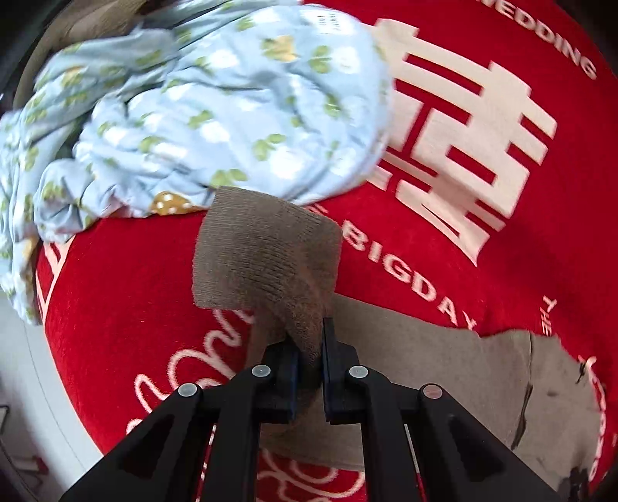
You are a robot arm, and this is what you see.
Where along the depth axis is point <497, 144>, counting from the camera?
Roughly 21.4 cm
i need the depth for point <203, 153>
Roughly 17.3 cm
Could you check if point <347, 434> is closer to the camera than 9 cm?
No
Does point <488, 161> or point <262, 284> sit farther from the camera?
Point <488, 161>
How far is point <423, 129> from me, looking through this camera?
Roughly 25.7 cm
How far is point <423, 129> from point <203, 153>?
Roughly 27.2 cm
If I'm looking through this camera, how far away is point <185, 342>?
Roughly 14.3 cm
